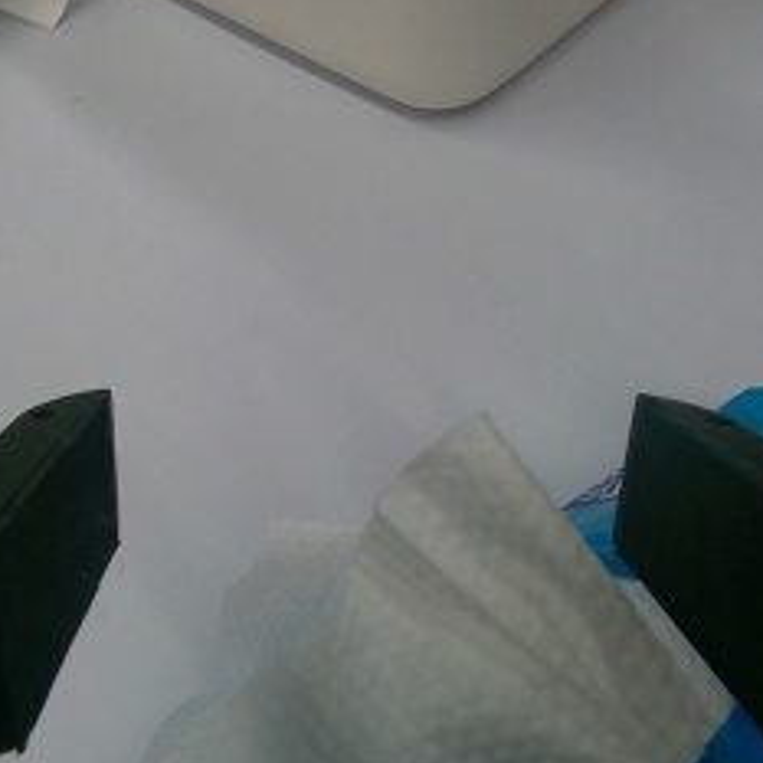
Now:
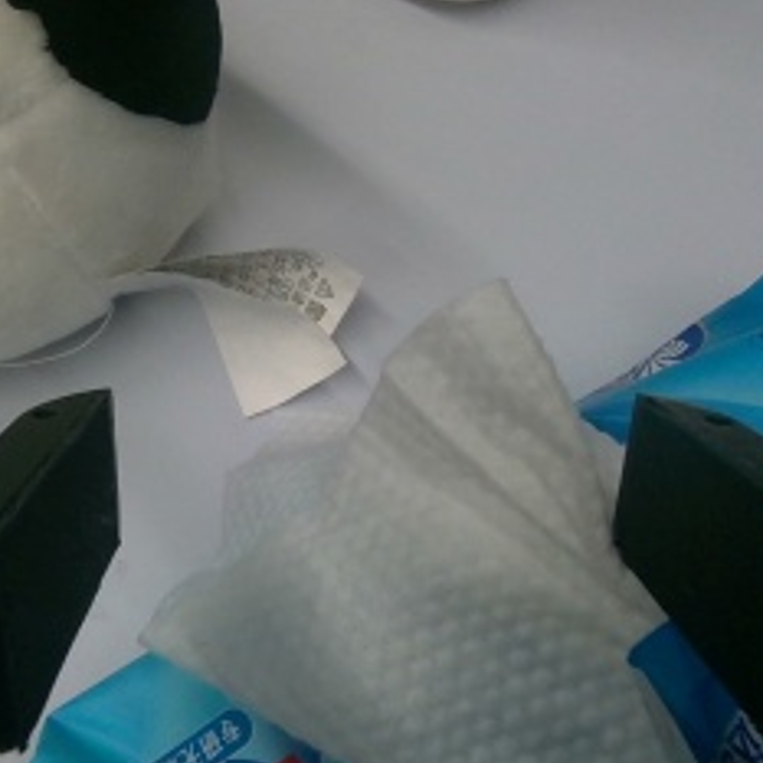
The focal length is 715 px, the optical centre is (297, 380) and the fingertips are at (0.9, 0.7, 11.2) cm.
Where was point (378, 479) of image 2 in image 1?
[377, 609]
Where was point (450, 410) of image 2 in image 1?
[445, 545]
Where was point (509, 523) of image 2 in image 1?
[511, 660]
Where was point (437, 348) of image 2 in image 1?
[429, 484]
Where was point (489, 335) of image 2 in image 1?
[480, 469]
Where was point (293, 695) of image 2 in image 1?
out of view
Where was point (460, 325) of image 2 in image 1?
[450, 461]
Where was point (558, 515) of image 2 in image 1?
[561, 652]
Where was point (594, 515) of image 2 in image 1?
[597, 650]
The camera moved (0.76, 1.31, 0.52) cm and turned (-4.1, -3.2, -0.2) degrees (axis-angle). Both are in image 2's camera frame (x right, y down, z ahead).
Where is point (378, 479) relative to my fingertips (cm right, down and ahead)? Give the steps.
Match in image 1: (377, 609)
Lens distortion: small
Corrected for the turn = (377, 609) rotated by (4.1, 3.2, 0.2) degrees = (415, 556)
Disparity in y = 556 - 479 = 77 px
Pixels from centre = 556 - 380 = 176 px
Depth = (focal length * move down - pixels from centre * move ahead) / disparity = (715 * 1.31 - 176 * 0.52) / 77 = (936.65 - 91.52) / 77 = 845.13 / 77 = 11.0 cm
Right of the camera = (x - centre x) * depth / focal length = (378 - 297) * 11.0 / 715 = 1.2 cm
Down from the camera = (y - centre y) * depth / focal length = (479 - 380) * 11.0 / 715 = 1.5 cm
Offset = (right, down, depth) - fingertips = (1.2, 1.5, 11.0) - (0.9, 0.7, 11.2) = (0.3, 0.8, -0.2) cm
Would the fingertips close on that exact spot? yes
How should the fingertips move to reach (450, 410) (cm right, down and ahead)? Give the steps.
Match in image 1: (445, 545)
Lens distortion: small
Corrected for the turn = (445, 545) rotated by (4.1, 3.2, 0.2) degrees = (484, 494)
Disparity in y = 494 - 410 = 84 px
Pixels from centre = 494 - 380 = 114 px
Depth = (focal length * move down - pixels from centre * move ahead) / disparity = (715 * 1.31 - 114 * 0.52) / 84 = (936.65 - 59.28) / 84 = 877.37 / 84 = 10.4 cm
Right of the camera = (x - centre x) * depth / focal length = (450 - 297) * 10.4 / 715 = 2.2 cm
Down from the camera = (y - centre y) * depth / focal length = (410 - 380) * 10.4 / 715 = 0.4 cm
Offset = (right, down, depth) - fingertips = (2.2, 0.4, 10.4) - (0.9, 0.7, 11.2) = (1.3, -0.3, -0.8) cm
Would the fingertips close on that exact spot? yes
